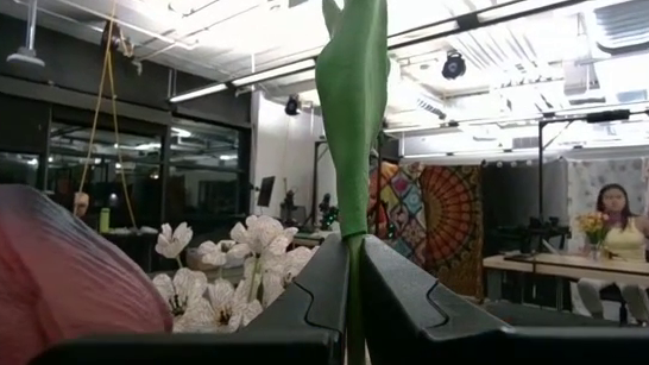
Tell me how far it is between the point at x=96, y=177 and the point at x=159, y=57. [m]
roughly 1.53 m
Please report the distance between the lens and the point at x=606, y=221. [m]
roughly 2.34 m
Need depth of the point at x=159, y=57 from the camera. [m]
roughly 4.44 m
Of the point at x=96, y=177 and the point at x=438, y=10, which is a longer way from the camera?
the point at x=96, y=177
I'd like to know the distance between the point at x=606, y=221 and the point at x=121, y=225. [m]
roughly 4.36 m
Which is further into the scene, the point at x=121, y=225 or the point at x=403, y=0?
the point at x=121, y=225
What's the z-distance of the point at x=501, y=288 from the camera (m)?
roughly 2.66 m
Tell me how far it is between the point at x=438, y=10 and the point at x=501, y=288. [m]
roughly 2.14 m
